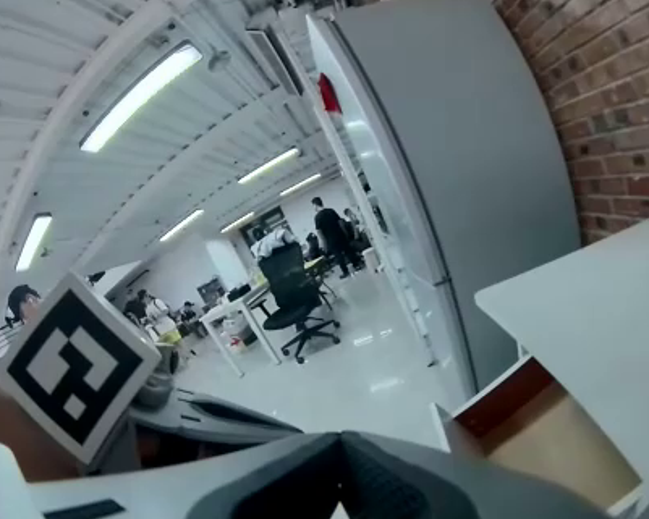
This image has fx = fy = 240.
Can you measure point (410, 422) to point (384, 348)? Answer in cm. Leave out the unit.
75

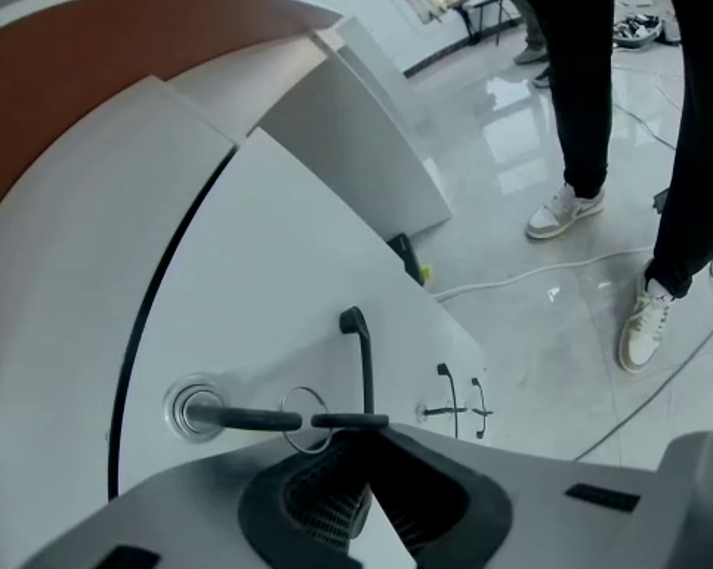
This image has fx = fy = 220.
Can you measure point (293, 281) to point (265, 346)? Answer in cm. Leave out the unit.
4

